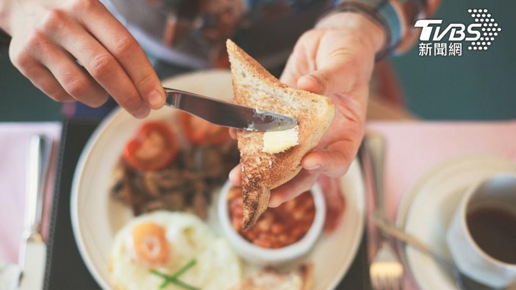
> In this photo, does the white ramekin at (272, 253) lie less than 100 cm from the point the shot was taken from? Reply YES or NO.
YES
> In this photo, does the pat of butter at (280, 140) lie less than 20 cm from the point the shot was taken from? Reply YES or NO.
NO
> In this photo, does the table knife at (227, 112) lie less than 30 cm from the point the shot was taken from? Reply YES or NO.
NO
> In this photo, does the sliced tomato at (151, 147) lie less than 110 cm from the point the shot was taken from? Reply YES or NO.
YES
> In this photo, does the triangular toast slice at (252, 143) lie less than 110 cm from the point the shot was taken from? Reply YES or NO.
YES
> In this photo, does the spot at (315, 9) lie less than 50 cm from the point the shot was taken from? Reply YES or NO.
NO
